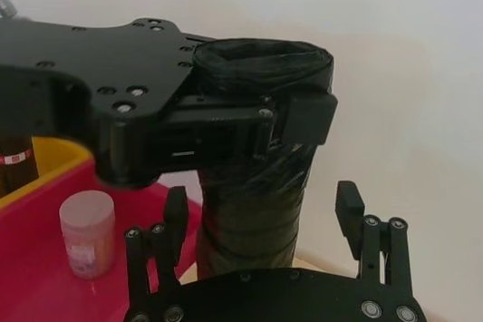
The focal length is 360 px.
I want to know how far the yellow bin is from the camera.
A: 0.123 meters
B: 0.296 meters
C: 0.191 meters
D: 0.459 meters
D: 0.459 meters
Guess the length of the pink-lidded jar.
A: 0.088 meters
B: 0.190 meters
A: 0.088 meters
